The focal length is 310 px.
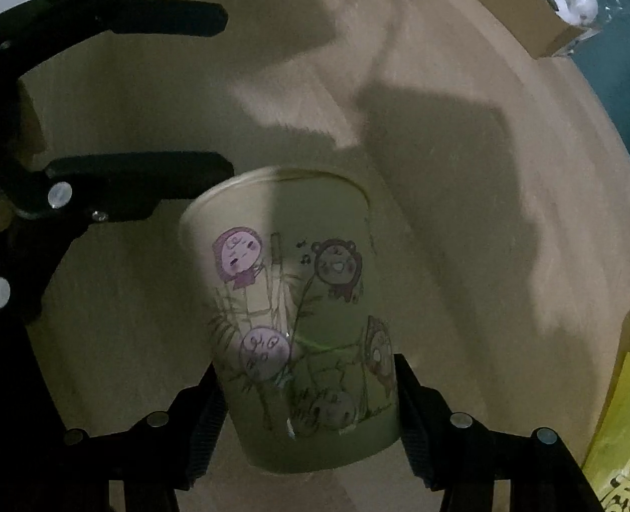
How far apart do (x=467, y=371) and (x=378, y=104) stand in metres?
0.168

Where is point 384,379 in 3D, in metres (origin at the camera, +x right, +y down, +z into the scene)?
(0.019, 0.033, 0.078)

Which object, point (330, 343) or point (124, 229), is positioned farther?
point (124, 229)

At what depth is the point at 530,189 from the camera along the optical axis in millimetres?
177

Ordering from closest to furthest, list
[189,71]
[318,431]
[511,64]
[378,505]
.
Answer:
[318,431] < [378,505] < [189,71] < [511,64]

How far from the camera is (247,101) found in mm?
167

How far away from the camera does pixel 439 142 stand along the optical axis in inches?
6.84

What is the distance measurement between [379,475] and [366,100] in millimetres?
223

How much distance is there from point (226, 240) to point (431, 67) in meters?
0.203

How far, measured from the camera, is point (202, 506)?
5.05 inches

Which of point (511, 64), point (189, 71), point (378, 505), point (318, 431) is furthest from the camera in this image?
point (511, 64)

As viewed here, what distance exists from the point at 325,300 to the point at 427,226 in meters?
0.113

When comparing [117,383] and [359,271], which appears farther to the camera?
[117,383]

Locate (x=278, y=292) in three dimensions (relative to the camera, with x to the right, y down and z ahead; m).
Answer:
(-0.008, 0.008, 0.072)

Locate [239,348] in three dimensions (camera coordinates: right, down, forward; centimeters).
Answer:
(-1.9, 2.3, 7.3)

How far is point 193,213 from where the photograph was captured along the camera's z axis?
0.082 m

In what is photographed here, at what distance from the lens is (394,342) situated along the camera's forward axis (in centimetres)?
15.3

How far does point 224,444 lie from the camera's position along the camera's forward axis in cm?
13.7

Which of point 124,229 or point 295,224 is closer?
point 295,224

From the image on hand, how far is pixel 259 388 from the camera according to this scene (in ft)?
0.229

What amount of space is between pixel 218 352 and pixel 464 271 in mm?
141

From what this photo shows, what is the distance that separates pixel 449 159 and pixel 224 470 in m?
0.224

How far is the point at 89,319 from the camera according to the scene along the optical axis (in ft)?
0.461
